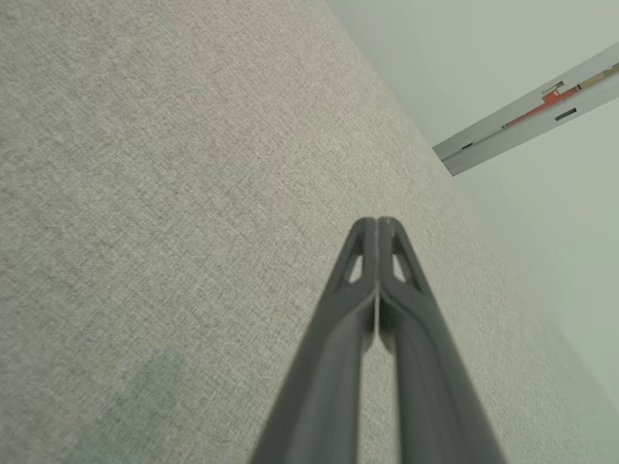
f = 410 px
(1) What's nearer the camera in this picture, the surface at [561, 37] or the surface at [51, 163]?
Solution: the surface at [51, 163]
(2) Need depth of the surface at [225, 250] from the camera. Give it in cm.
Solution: ~19.0 cm
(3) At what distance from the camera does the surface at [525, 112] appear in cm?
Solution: ~63.6 cm
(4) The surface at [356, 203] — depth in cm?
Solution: ~27.1 cm
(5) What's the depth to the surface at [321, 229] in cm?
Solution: ~23.8 cm
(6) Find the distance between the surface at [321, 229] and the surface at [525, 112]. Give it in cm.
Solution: ~57.3 cm
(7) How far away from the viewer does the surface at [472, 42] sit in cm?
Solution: ~59.6 cm
